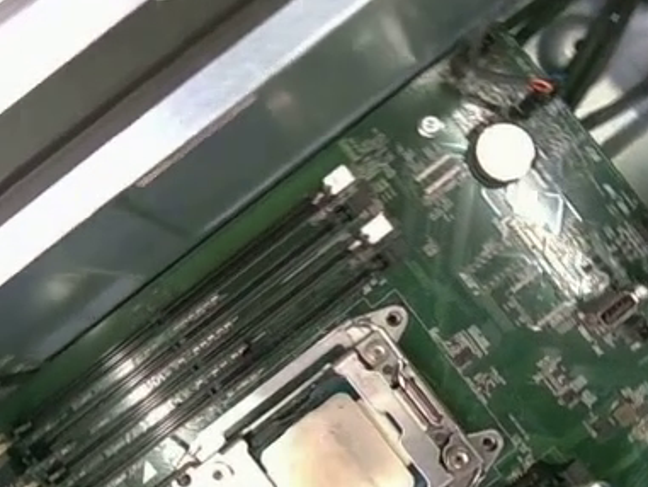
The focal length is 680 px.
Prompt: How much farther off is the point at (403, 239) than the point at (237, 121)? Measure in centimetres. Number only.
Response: 9.6

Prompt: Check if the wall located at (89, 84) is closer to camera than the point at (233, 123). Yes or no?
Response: Yes.

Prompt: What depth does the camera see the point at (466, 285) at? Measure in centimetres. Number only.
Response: 24.3

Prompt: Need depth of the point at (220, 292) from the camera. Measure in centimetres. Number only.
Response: 23.7

